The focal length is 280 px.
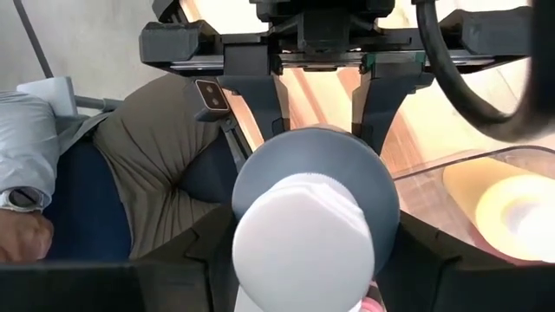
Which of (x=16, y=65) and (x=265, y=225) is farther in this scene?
(x=16, y=65)

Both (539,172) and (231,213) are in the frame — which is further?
(539,172)

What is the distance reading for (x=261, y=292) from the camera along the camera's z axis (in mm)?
67

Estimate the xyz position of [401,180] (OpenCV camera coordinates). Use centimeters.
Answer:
(13.7, 2.6, 31.0)

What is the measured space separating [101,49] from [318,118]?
1.216 metres

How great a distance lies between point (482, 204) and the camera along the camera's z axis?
17.1 centimetres

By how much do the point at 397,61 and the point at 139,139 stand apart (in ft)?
1.596

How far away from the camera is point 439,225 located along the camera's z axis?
0.984 feet

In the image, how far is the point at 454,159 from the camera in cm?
29.0

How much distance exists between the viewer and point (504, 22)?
111 millimetres

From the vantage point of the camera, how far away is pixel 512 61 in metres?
0.119

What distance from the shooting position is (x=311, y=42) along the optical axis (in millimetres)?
119

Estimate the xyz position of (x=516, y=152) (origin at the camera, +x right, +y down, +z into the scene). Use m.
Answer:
(0.230, -0.004, 0.269)

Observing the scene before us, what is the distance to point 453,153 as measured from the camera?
11.38 inches

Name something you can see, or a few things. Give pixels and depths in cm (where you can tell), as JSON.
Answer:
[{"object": "grey bottle", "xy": [303, 230], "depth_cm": 6.6}, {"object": "clear container", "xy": [434, 173]}]

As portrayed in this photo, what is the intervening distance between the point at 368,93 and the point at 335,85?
0.667 ft

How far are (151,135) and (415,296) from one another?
0.515 meters

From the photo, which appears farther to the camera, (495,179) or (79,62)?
(79,62)
